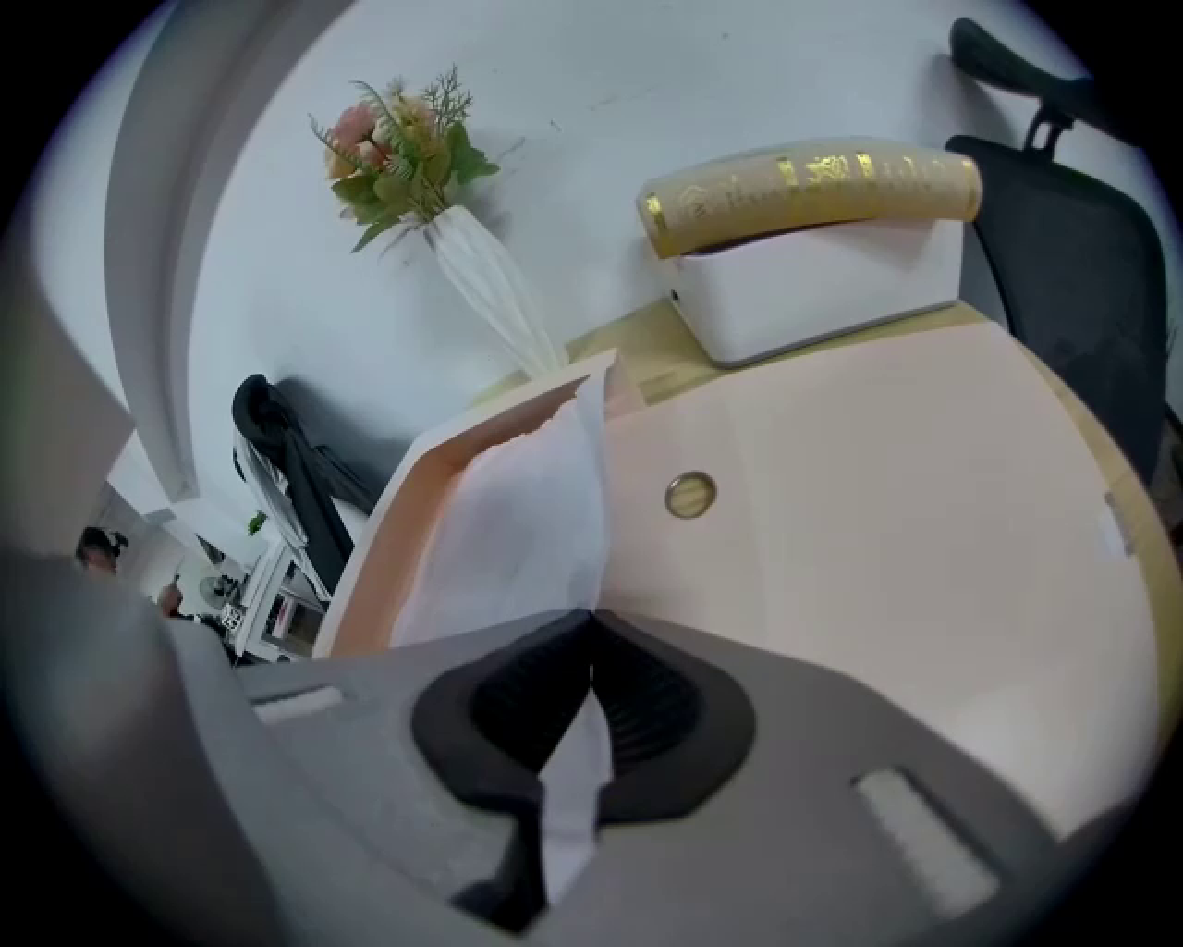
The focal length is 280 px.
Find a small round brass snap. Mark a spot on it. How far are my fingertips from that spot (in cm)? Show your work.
Where the fingertips would meet: pixel (574, 604), depth ≈ 10.7 cm
Small round brass snap: pixel (692, 494), depth ≈ 15.2 cm
Ahead = object depth - fingertip depth = 15.2 - 10.7 = 4.5 cm
Right of the fingertips ≈ 6.3 cm
Down from the fingertips ≈ -4.1 cm
Total distance = √(ahead² + right² + down²) = √(4.5² + 6.3² + (-4.1)²) = 8.8 cm
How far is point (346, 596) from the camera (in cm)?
15.4
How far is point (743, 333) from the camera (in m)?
0.171
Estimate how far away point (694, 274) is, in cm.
15.4
